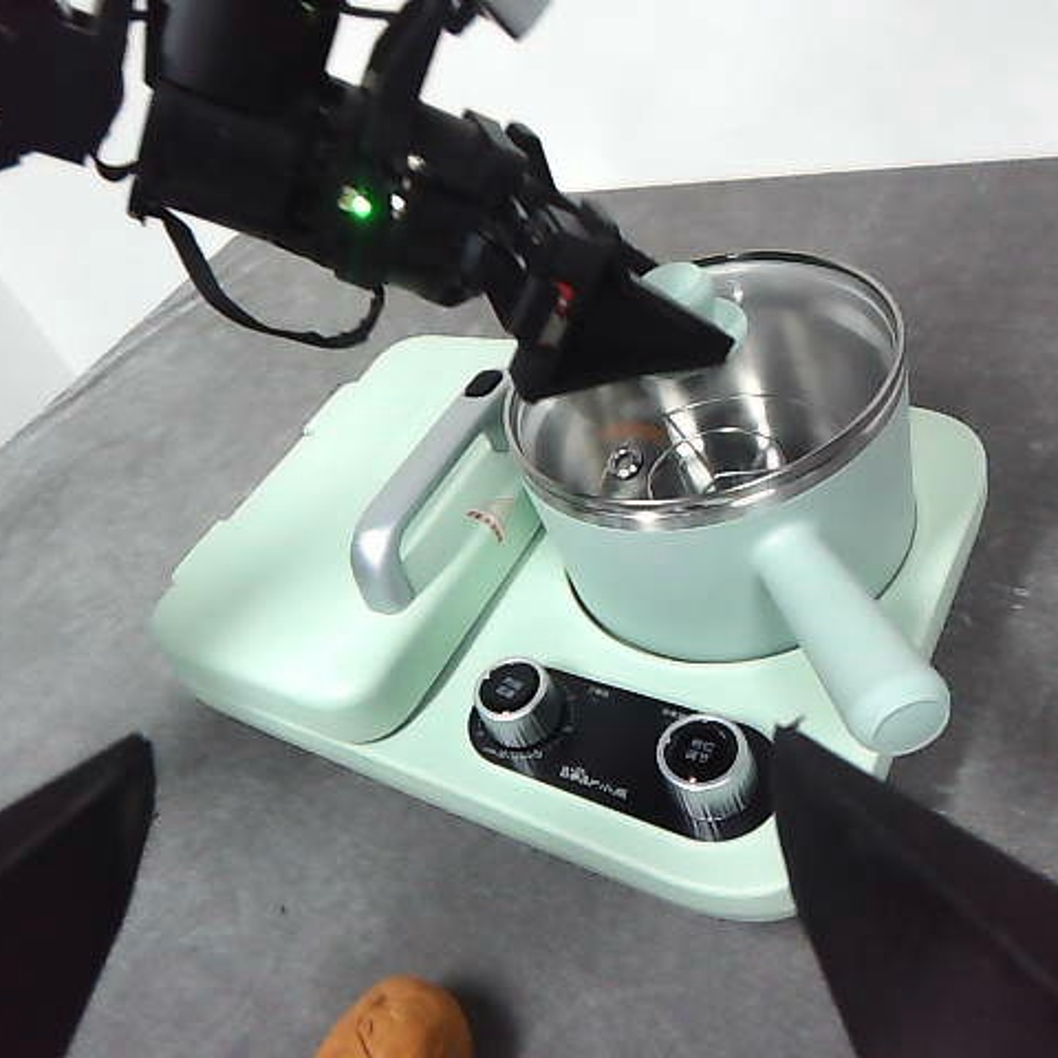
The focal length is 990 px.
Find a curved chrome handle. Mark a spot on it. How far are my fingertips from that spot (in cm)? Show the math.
Where the fingertips would meet: at (469, 764), depth ~ 12.3 cm
Curved chrome handle: at (378, 563), depth ~ 43.4 cm
Ahead = object depth - fingertip depth = 43.4 - 12.3 = 31.1 cm
Right of the fingertips ~ -3.7 cm
Down from the fingertips ~ -1.3 cm
Distance = sqrt(ahead**2 + right**2 + down**2) = sqrt(31.1**2 + (-3.7)**2 + (-1.3)**2) = 31.3 cm
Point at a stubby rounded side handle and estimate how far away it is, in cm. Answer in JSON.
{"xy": [891, 699], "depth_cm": 29.5}
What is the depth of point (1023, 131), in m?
0.658
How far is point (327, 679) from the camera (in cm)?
43.8
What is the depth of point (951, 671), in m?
0.426
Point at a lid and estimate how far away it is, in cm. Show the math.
Pixel: (642, 457)
Edge pixels: (569, 512), (876, 285)
Apparent size = sqrt((876 - 569)**2 + (512 - 285)**2) = 382 px
True size ~ 15.2 cm
Distance from the camera = focal length * true size / apparent size = 990 * 15.2 / 382 = 39.4 cm
